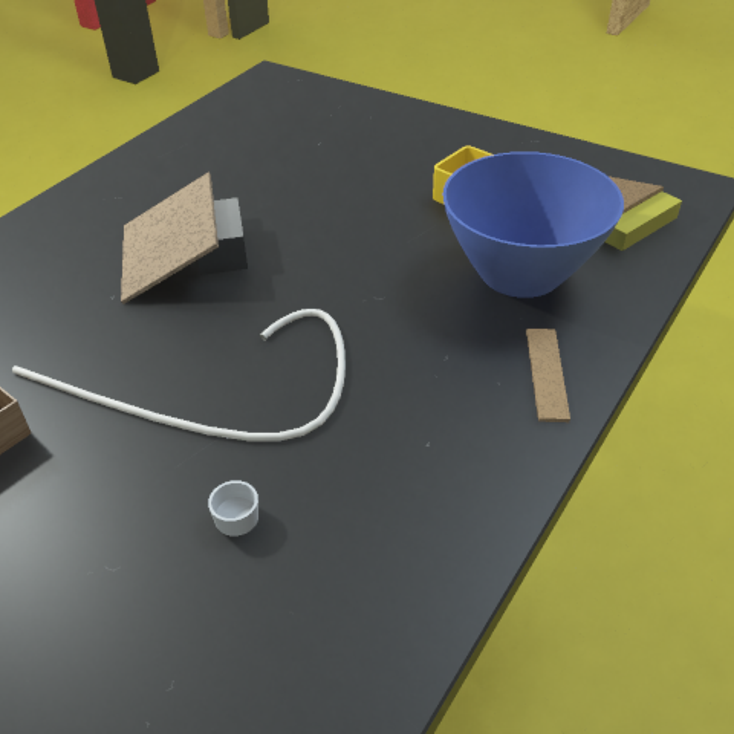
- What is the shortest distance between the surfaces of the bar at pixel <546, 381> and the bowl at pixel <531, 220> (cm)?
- 4.1 centimeters
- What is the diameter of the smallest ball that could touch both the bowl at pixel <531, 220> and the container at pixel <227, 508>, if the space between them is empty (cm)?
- 29.6 centimeters
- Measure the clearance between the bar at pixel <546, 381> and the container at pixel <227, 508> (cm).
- 23.8 centimeters
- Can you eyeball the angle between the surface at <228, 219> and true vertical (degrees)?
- 90 deg
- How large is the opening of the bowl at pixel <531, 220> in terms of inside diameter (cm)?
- 15.6 centimeters
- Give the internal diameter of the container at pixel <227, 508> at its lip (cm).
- 3.2 centimeters
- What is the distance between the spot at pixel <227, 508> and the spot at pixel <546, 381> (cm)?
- 28.9 centimeters
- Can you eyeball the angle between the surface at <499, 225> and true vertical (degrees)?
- 30 deg
